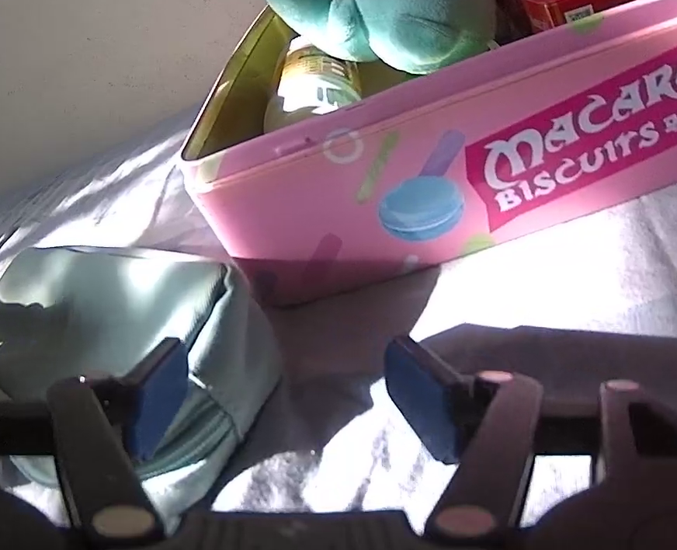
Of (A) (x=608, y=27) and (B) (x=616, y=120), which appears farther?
(B) (x=616, y=120)

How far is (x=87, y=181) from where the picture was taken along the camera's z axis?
498mm

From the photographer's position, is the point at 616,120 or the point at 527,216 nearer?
the point at 616,120

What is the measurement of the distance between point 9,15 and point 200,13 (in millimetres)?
207

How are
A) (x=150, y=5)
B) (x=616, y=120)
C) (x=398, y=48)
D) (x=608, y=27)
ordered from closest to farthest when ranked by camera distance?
(x=608, y=27) < (x=616, y=120) < (x=398, y=48) < (x=150, y=5)

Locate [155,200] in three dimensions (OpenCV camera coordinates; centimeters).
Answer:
(-12.6, -5.1, 38.3)

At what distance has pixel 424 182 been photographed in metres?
0.190

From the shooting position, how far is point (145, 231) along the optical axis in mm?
351

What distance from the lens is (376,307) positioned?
0.701 feet

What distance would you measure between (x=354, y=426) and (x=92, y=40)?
19.08 inches

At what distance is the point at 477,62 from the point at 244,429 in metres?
0.136

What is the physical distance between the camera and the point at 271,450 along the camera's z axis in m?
0.184

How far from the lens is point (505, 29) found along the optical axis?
25.2 cm

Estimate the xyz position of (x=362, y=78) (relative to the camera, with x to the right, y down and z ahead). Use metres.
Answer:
(0.013, -0.098, 0.280)

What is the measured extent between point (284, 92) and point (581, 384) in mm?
191

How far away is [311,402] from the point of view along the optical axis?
19.4cm

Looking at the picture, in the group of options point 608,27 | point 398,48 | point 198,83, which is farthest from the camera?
point 198,83

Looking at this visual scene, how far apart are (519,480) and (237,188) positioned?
0.152 meters

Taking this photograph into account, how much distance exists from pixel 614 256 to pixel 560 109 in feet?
0.172

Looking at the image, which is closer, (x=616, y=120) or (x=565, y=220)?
(x=616, y=120)

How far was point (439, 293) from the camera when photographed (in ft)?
0.671

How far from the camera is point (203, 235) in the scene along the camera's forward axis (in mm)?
310

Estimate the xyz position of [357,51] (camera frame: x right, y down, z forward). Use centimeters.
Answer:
(1.0, -11.0, 27.1)
